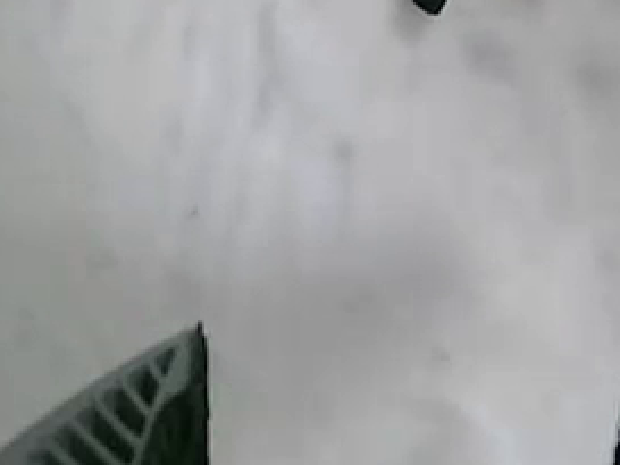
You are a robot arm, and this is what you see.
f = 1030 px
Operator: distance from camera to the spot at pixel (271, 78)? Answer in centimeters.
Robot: Estimated at 15.6 cm.
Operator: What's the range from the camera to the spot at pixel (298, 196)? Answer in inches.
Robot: Looks like 6.1 in.
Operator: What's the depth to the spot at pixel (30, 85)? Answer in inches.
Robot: 6.4 in, roughly.
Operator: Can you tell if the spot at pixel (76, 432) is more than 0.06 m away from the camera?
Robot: Yes.
